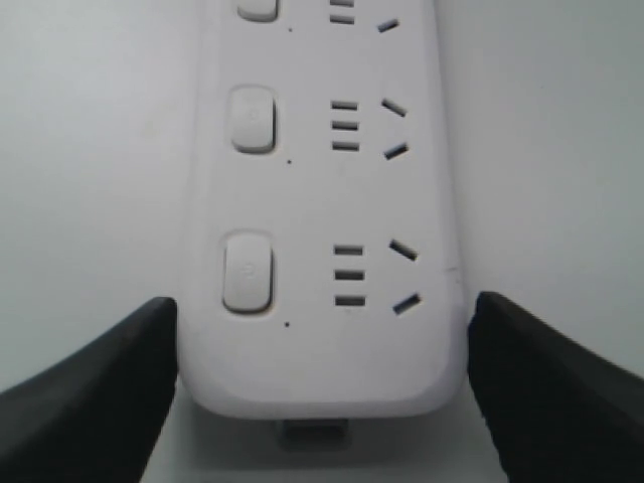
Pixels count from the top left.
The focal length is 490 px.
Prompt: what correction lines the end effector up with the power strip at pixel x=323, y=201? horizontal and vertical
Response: Shift it 0.1 cm to the left and 3.1 cm up.

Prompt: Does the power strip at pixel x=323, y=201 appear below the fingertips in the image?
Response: No.

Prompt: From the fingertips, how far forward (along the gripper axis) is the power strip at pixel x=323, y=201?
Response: Approximately 2.0 cm.

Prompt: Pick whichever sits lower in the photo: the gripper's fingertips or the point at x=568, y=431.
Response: In the photo, the point at x=568, y=431 appears lower than the gripper's fingertips.

